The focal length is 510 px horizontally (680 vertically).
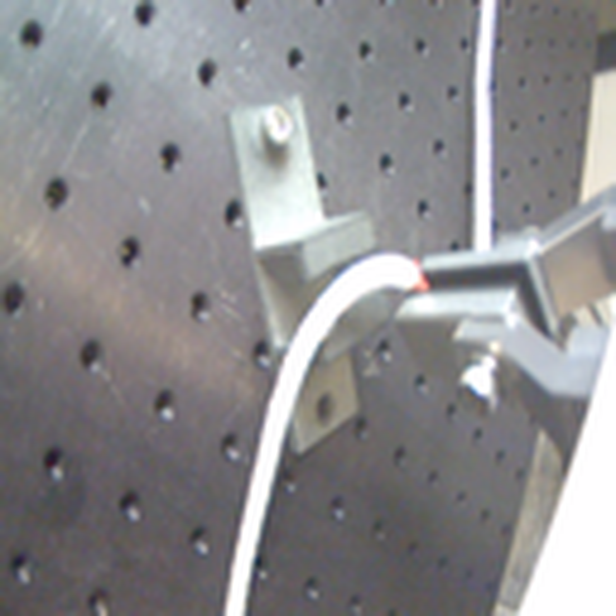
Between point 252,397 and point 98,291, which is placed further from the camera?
point 252,397

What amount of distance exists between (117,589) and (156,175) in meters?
0.092

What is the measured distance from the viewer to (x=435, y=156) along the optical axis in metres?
0.213

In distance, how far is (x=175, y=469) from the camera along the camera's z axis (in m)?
0.145

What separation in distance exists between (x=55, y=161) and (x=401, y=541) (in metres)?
0.170

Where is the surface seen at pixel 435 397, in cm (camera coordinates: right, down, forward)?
(5.3, 2.8, 21.4)

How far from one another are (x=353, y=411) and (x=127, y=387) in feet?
0.267

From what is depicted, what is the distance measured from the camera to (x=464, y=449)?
0.228 m

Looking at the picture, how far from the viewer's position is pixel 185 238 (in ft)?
0.479

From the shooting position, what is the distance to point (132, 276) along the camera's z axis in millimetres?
136

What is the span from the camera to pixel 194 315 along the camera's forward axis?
15.4 centimetres

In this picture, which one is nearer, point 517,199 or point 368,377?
point 368,377

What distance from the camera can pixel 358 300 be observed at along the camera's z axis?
5.91 inches

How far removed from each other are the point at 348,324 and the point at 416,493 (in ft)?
0.292

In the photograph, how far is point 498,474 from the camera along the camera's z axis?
0.247m

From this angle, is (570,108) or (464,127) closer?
(464,127)

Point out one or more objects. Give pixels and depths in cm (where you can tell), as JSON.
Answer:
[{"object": "cable", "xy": [281, 397]}, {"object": "fixture", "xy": [300, 243], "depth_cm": 13.8}]

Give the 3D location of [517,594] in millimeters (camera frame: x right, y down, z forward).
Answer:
(264, 274, 578)
